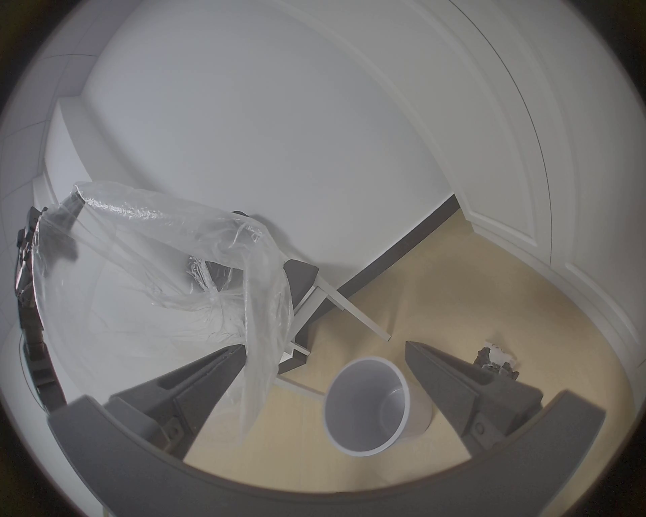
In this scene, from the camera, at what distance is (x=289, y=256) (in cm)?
89.8

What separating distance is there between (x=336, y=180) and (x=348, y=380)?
0.744m

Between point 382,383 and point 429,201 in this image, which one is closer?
point 382,383

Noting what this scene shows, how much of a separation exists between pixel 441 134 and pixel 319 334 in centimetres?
106.8

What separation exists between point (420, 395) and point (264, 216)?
34.81 inches

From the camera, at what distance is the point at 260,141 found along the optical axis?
63.5cm

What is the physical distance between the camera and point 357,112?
58.6cm

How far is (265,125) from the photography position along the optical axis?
60.4 centimetres

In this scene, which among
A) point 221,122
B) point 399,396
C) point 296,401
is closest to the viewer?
point 399,396

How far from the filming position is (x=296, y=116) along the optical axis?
0.592m

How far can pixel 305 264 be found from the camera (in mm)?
570

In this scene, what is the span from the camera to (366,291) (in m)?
0.942

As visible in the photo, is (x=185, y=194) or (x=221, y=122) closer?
(x=221, y=122)

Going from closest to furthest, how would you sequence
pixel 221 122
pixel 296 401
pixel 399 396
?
1. pixel 399 396
2. pixel 221 122
3. pixel 296 401

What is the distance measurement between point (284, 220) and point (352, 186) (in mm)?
353

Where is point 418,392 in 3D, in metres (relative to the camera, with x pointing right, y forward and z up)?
(0.236, 0.333, -0.328)

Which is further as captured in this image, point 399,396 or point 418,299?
point 418,299

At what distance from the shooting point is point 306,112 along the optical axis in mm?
586

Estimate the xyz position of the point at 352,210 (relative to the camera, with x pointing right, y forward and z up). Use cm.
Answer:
(13.4, 78.9, 23.0)

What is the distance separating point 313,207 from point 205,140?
1.996ft

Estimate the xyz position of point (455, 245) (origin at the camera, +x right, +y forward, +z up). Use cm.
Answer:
(59.2, 66.3, 6.2)

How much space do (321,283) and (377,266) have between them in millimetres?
520

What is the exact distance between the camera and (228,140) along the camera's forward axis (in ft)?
2.037
